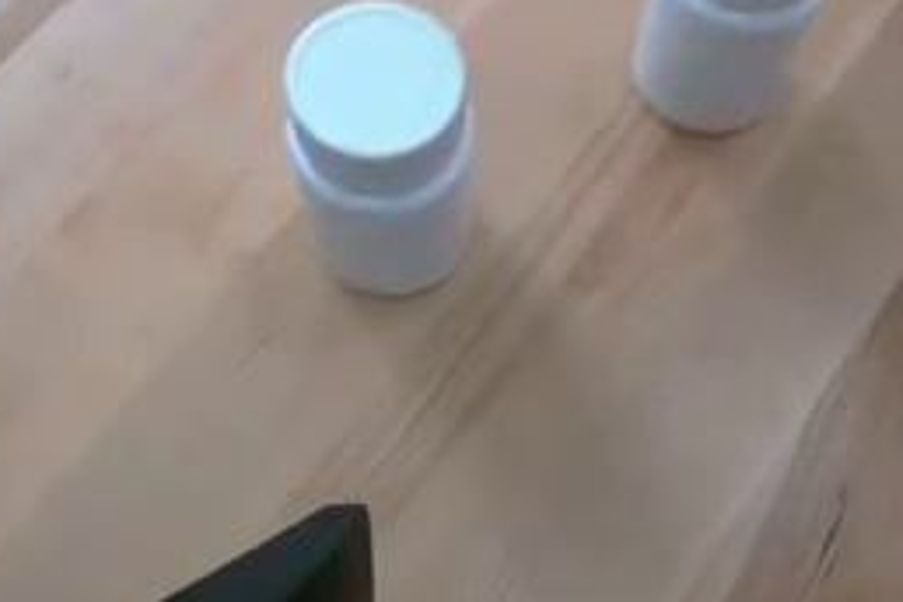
Operator: To pick up the white cap @ column 376, row 64, how wide is it across? Use cm. No need to be exact.
Robot: The white cap @ column 376, row 64: about 3 cm.
